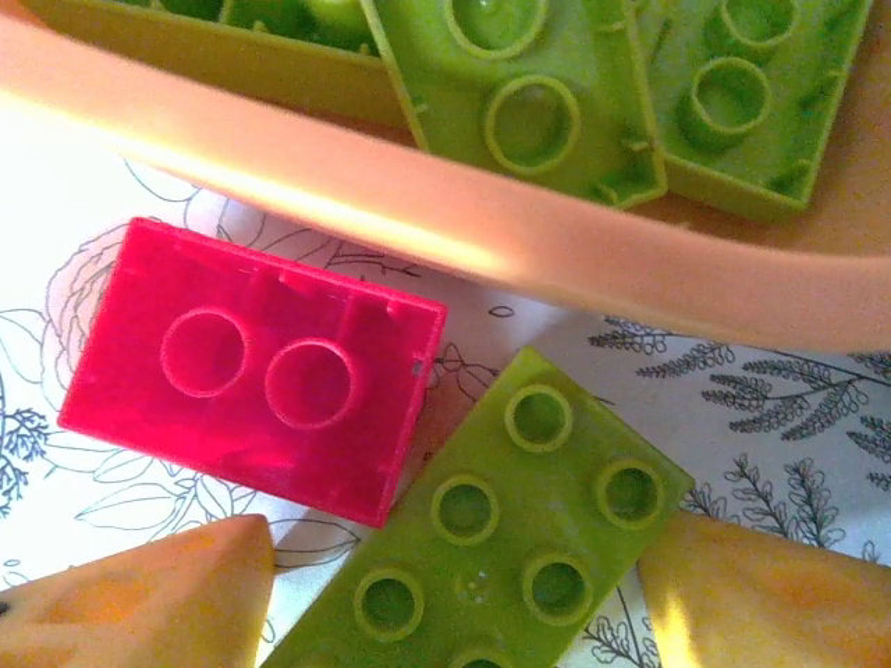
**Question:** The red lego at [251, 368]: how wide? Give it in m. A rough figure will do.
**Answer:** 0.03

**Question:** how long the red lego at [251, 368] is? Give it in m. A rough figure will do.
**Answer:** 0.05

**Question:** the orange tub at [418, 209] or the lime-green lego at [501, 543] nearer to camera
**Answer:** orange tub

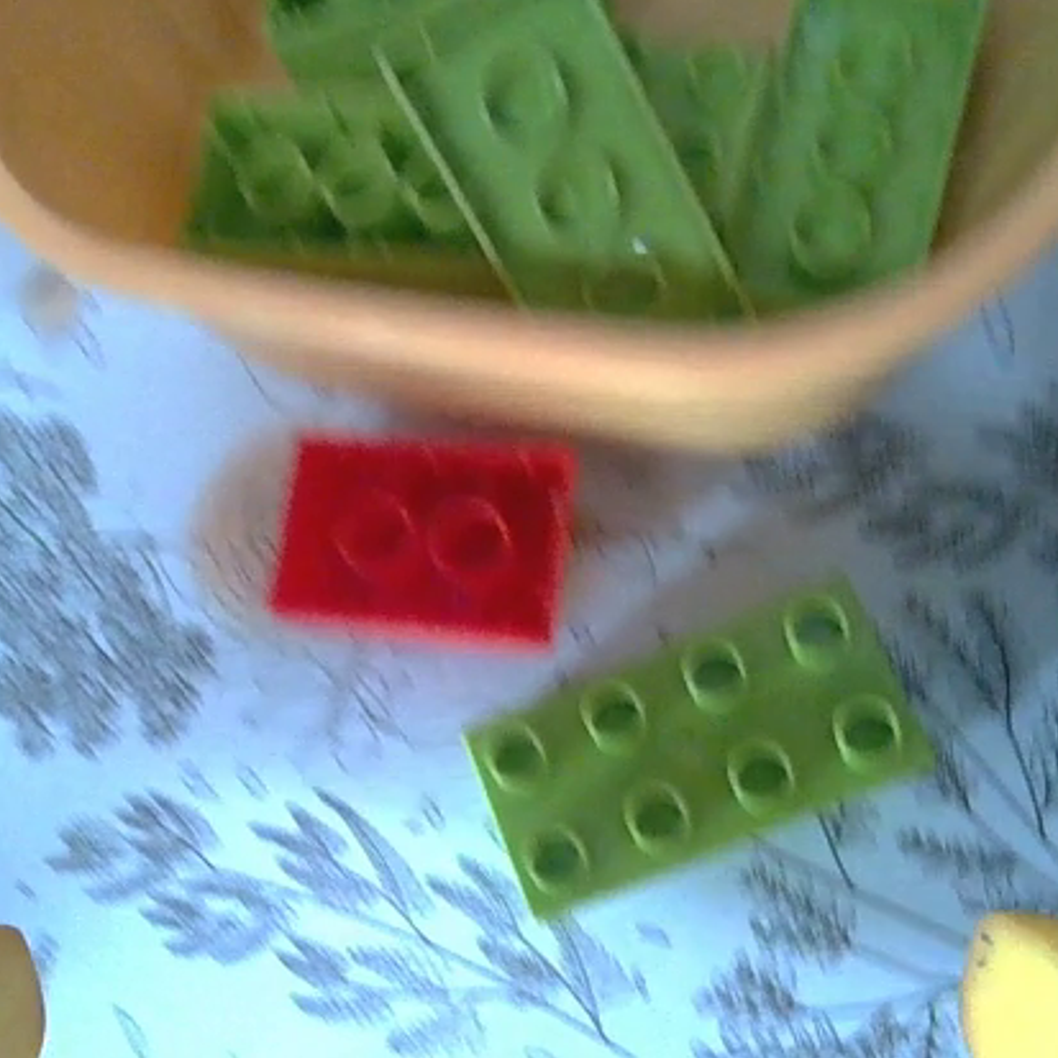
**Question:** The red brick at [423, 536]: how wide? Give it in m. A rough figure will do.
**Answer:** 0.03

**Question:** how long the red brick at [423, 536] is? Give it in m. A rough figure will do.
**Answer:** 0.05

